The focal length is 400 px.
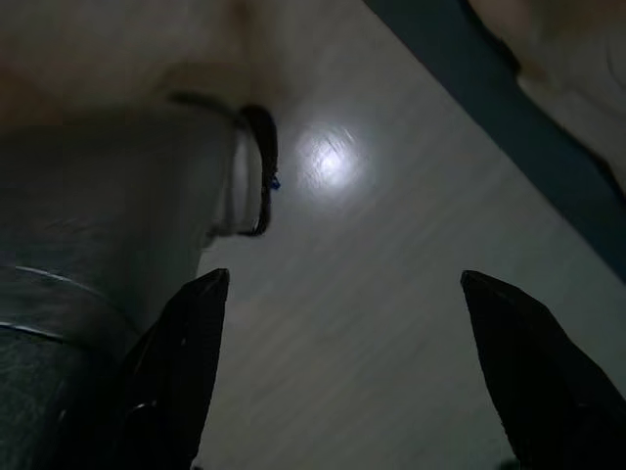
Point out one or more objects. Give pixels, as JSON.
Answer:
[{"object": "grey robot leg", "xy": [108, 215]}, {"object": "dark blue bed base strip", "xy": [520, 140]}]

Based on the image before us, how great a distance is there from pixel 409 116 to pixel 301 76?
0.516 feet

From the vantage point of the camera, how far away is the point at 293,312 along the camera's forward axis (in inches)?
24.91

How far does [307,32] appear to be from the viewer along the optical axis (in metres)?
0.51

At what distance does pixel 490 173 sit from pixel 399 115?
0.16 metres

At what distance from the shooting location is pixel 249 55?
518mm

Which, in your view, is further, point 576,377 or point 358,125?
point 358,125

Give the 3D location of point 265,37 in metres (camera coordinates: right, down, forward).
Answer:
(-0.061, -0.248, 0.511)

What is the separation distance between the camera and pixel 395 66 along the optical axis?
0.52 m

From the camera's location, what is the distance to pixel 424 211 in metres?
0.59

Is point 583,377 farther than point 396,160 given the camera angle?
No

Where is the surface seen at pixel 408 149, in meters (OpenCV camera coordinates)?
(0.137, -0.115, 0.568)

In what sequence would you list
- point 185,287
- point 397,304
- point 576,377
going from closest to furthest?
point 576,377 < point 185,287 < point 397,304

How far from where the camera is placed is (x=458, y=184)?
580 mm

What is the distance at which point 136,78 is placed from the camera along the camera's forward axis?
0.52m

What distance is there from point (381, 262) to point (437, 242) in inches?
3.55

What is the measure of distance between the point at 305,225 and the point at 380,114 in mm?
193

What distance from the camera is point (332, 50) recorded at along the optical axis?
0.52 metres
